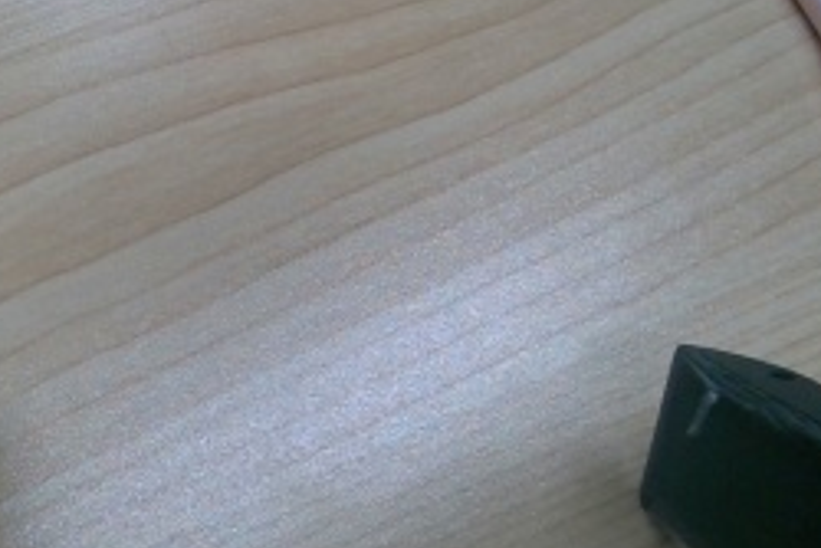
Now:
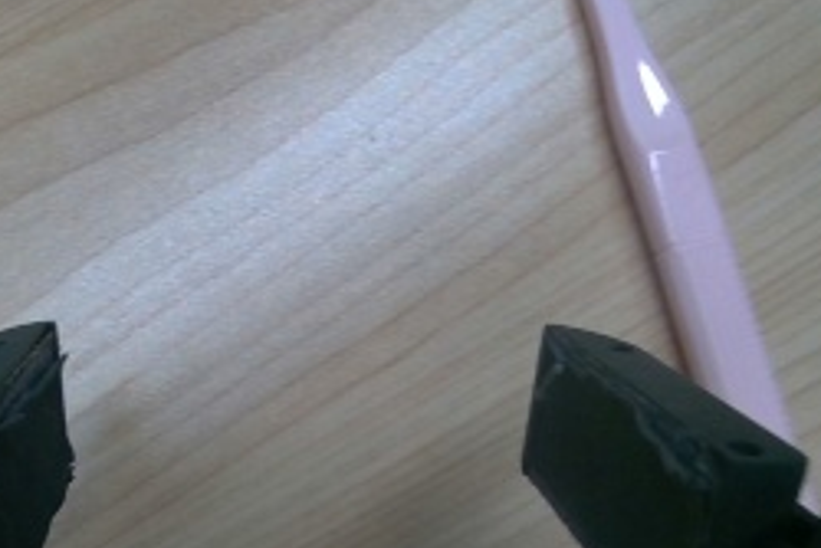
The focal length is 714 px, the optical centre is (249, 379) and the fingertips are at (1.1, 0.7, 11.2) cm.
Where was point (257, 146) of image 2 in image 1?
[466, 88]
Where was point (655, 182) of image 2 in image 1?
out of view
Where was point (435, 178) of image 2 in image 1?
[652, 134]
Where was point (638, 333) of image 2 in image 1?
out of view
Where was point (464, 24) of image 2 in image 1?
[675, 9]
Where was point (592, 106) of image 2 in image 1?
out of view
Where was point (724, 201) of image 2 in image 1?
out of view
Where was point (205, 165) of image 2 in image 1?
[415, 99]
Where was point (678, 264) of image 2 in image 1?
out of view
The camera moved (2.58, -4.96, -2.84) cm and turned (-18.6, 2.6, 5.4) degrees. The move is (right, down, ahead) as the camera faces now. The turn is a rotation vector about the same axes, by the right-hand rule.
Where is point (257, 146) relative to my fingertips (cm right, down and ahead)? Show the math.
In image 1: (466, 88)
Lens distortion: small
Corrected for the turn = (466, 88) rotated by (18.6, -2.6, -5.4) degrees = (429, -254)
Shift in y = -254 - 146 = -400 px
Pixels from centre = -254 - 379 = -633 px
Depth = (focal length × move down - pixels from centre × move ahead) / shift = (714 × (-4.96) - (-633) × (-2.84)) / (-400) = (-3541.44 - 1797.72) / (-400) = -5339.16 / (-400) = 13.3 cm
Right of the camera = (x - centre x) × depth / focal length = (257 - 249) × 13.3 / 714 = 0.1 cm
Down from the camera = (y - centre y) × depth / focal length = (146 - 379) × 13.3 / 714 = -4.3 cm
From the fingertips = (right, down, depth) - fingertips = (0.1, -4.3, 13.3) - (1.1, 0.7, 11.2) = (-1.0, -5.0, 2.1) cm
Between the fingers? no
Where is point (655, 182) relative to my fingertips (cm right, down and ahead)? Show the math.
In image 1: out of view, so can't triangulate
Depth by eye ≈ 13.3 cm
Right of the camera = (x - centre x) × depth / focal length = (655 - 249) × 13.3 / 714 = 7.6 cm
Down from the camera = (y - centre y) × depth / focal length = (182 - 379) × 13.3 / 714 = -3.7 cm
From the fingertips = (right, down, depth) - fingertips = (7.6, -3.7, 13.3) - (1.1, 0.7, 11.2) = (6.5, -4.4, 2.1) cm
Between the fingers? no
